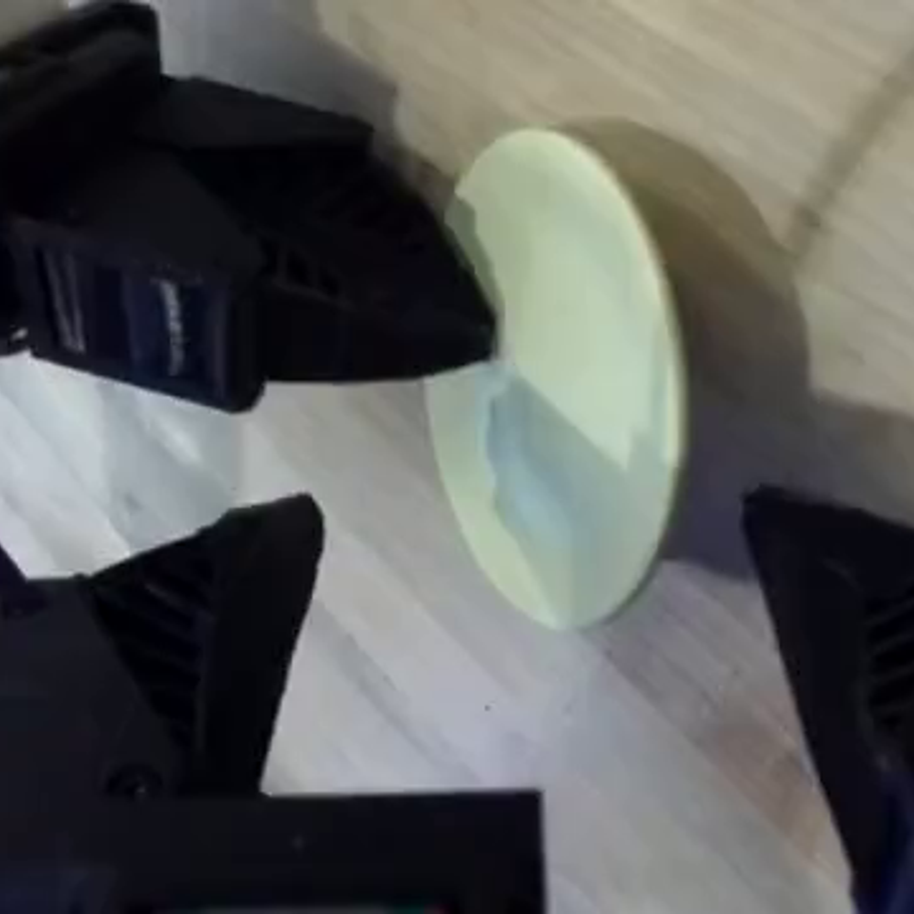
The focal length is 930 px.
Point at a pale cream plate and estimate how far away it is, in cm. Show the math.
Pixel: (557, 420)
Edges: (557, 133), (557, 625)
Size in pixels = 625 - 133 = 492 px
True size ≈ 11.0 cm
Depth = focal length * true size / size in pixels = 930 * 11.0 / 492 = 20.8 cm
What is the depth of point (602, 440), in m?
0.20
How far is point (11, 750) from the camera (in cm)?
11.5
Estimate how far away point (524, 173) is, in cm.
20.8
